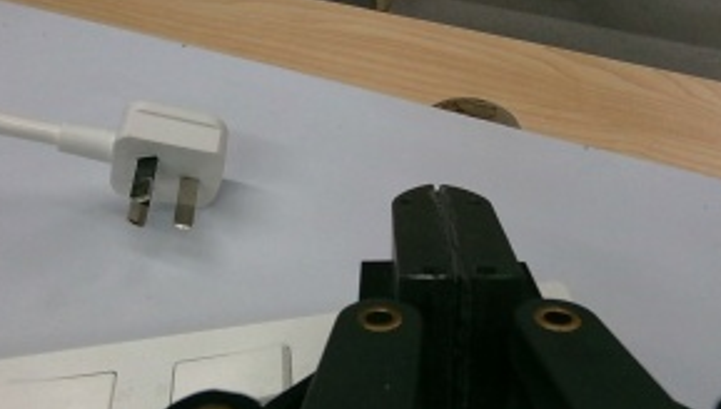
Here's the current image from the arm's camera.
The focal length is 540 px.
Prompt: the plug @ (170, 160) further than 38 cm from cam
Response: no

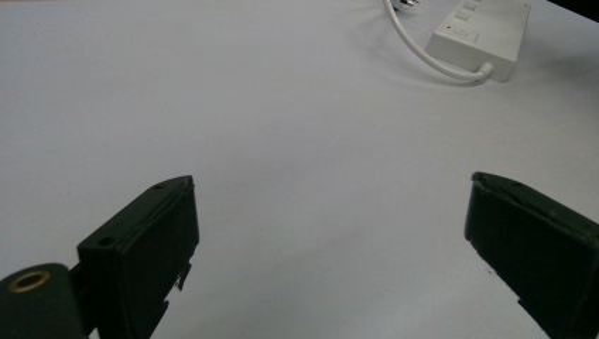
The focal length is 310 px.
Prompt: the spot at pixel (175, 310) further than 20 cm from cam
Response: no

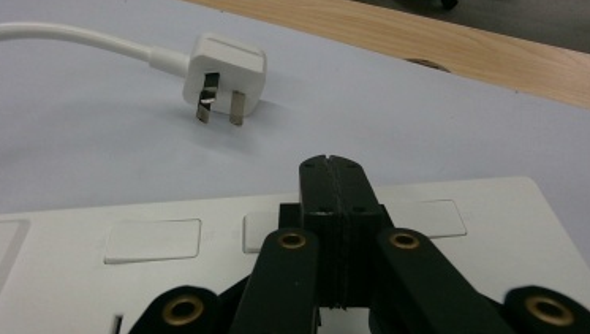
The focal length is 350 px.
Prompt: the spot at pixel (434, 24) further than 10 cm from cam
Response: yes

